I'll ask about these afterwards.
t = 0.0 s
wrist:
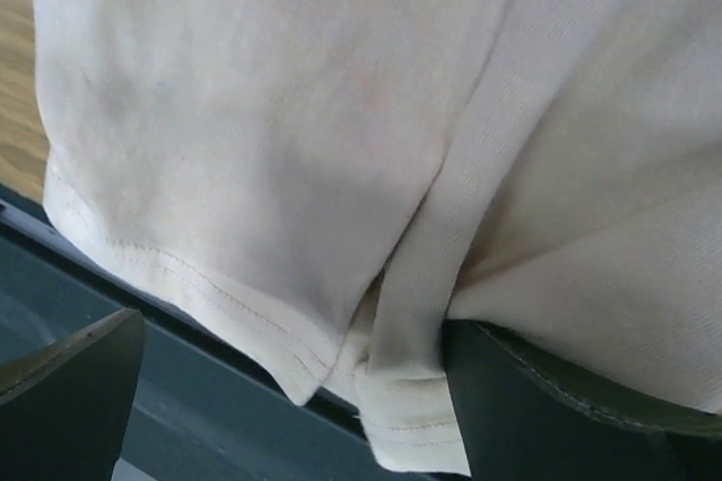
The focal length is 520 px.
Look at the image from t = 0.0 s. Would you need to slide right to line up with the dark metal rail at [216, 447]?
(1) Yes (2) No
(2) No
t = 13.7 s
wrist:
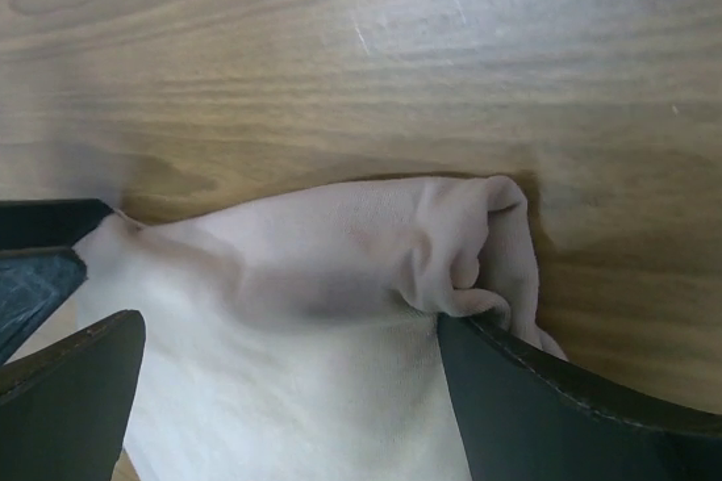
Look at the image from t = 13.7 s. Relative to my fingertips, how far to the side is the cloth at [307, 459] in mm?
4 millimeters right.
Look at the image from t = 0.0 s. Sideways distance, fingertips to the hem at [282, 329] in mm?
3 millimeters left.
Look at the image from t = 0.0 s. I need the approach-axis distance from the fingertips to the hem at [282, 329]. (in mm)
6 millimeters.
